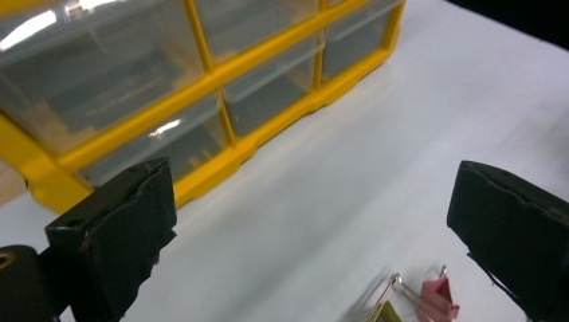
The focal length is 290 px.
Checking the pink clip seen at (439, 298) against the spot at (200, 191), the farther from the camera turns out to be the spot at (200, 191).
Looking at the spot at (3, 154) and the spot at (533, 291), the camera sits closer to the spot at (533, 291).
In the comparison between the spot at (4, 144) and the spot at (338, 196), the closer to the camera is the spot at (4, 144).
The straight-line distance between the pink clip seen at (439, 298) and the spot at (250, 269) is 15 centimeters.
